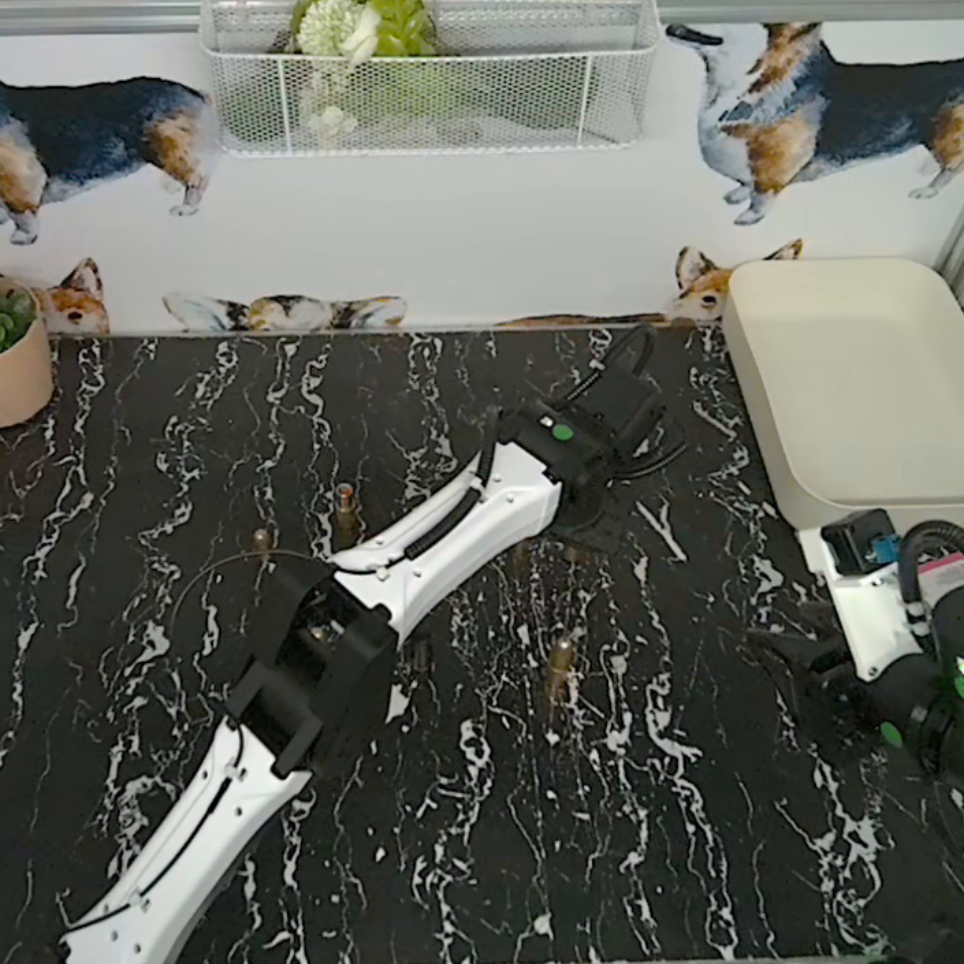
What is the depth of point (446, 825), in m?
0.86
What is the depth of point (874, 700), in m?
0.58
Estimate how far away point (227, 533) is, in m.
1.06
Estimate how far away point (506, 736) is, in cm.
91.8
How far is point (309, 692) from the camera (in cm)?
64.9
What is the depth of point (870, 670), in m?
0.59
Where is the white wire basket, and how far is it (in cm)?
(387, 63), 85.6 cm
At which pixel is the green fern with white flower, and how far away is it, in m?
(383, 7), 0.833 m
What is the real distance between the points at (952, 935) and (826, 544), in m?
0.32
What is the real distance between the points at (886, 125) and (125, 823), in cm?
101.7
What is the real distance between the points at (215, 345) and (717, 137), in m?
0.61
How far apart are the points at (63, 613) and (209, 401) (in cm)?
29.6
